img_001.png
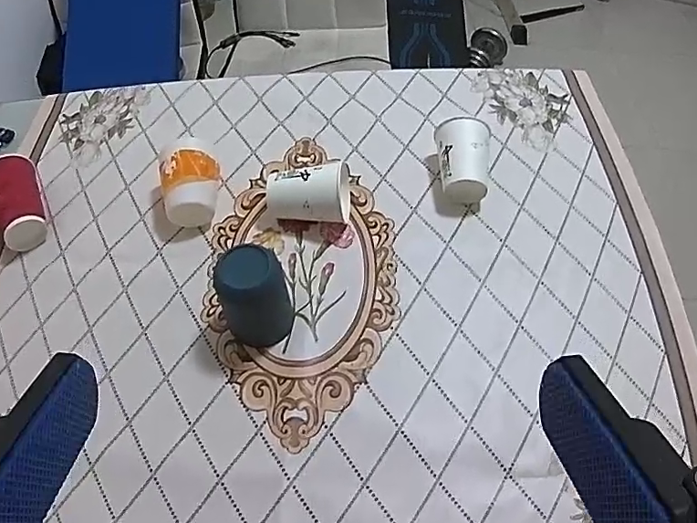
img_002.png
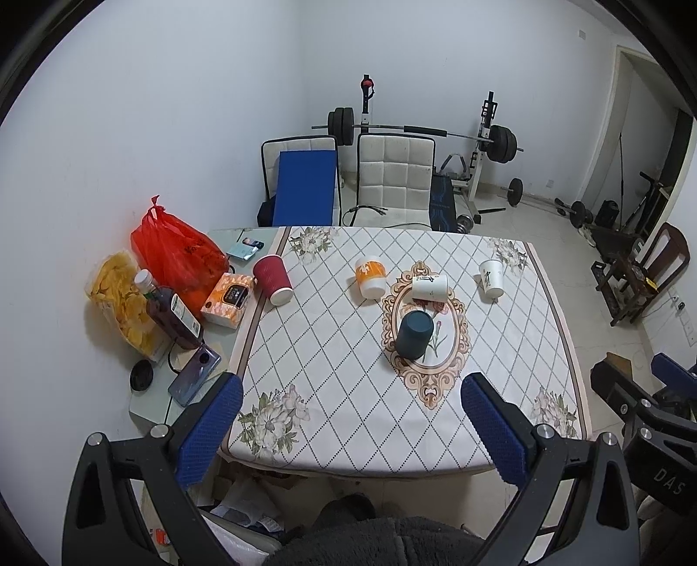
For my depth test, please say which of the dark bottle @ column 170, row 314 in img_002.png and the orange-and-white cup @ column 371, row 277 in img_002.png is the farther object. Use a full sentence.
As for the dark bottle @ column 170, row 314 in img_002.png and the orange-and-white cup @ column 371, row 277 in img_002.png, the farther away is the orange-and-white cup.
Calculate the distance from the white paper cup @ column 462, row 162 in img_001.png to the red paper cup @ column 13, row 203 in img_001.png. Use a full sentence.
The straight-line distance between the white paper cup @ column 462, row 162 in img_001.png and the red paper cup @ column 13, row 203 in img_001.png is 560 mm.
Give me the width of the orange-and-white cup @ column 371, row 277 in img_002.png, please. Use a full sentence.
The breadth of the orange-and-white cup @ column 371, row 277 in img_002.png is about 74 mm.
